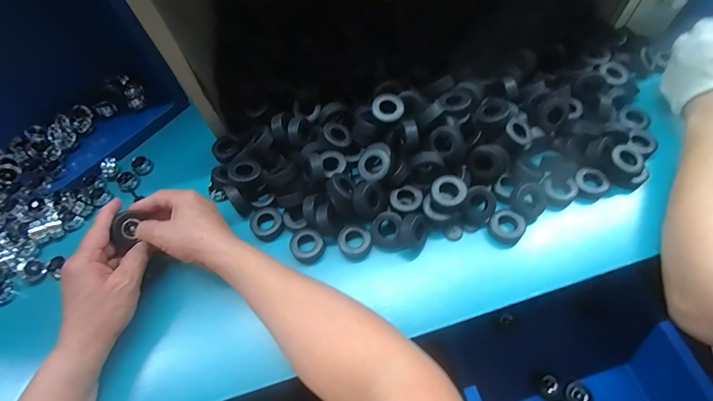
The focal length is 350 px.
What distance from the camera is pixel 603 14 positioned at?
504 mm

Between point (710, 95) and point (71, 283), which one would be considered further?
point (710, 95)

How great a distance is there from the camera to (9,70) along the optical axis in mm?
425

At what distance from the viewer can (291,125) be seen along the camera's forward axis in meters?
0.410

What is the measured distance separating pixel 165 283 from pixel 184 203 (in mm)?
111

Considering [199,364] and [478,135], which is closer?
[199,364]

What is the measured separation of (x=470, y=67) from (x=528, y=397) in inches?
19.46

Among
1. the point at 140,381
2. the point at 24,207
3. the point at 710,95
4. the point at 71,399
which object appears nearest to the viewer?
the point at 71,399

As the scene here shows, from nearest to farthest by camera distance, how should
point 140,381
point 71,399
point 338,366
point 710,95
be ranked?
point 338,366, point 71,399, point 140,381, point 710,95

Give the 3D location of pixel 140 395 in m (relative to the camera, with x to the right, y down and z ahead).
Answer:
(-0.214, 0.193, 0.349)

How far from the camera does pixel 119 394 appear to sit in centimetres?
35.5

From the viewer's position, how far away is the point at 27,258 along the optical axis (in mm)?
434

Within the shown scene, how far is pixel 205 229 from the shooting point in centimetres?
34.4

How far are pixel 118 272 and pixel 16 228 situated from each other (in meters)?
0.221

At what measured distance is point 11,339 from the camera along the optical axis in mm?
515

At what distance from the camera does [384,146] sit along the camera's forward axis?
0.410 metres

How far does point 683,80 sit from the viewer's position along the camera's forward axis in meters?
0.422

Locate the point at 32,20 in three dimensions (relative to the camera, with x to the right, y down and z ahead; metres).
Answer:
(-0.344, -0.191, 0.375)

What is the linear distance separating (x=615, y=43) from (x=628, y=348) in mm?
443

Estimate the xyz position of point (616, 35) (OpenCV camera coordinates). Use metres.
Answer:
(0.359, -0.228, 0.488)

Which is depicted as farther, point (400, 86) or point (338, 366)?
point (400, 86)

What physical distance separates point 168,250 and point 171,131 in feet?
0.839

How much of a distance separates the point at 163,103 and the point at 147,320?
319 mm
